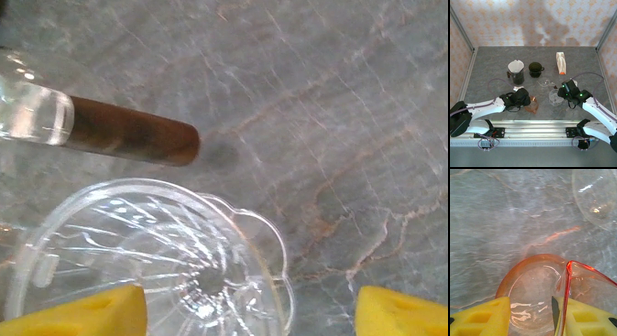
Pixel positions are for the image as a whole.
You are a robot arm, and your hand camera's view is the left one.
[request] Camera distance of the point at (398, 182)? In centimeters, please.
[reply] 17.6 centimeters
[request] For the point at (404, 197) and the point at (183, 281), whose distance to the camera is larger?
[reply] the point at (183, 281)
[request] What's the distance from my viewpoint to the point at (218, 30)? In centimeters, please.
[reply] 21.4 centimeters
